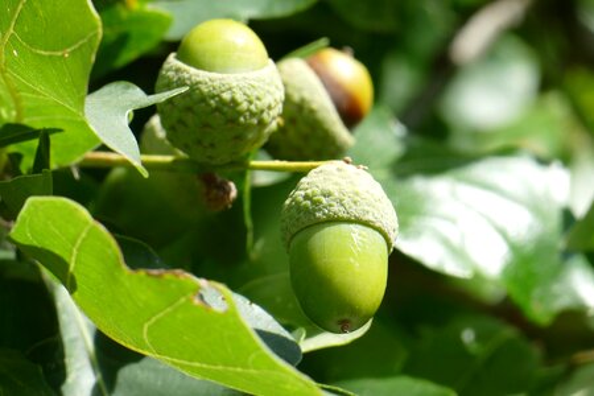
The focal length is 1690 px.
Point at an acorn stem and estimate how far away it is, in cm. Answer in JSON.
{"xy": [189, 163], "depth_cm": 27.3}
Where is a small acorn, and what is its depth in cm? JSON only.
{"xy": [338, 244], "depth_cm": 24.6}
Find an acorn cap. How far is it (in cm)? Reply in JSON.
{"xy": [219, 110], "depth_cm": 26.4}
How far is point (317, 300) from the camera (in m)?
0.24
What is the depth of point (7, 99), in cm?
27.0
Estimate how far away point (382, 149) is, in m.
0.34
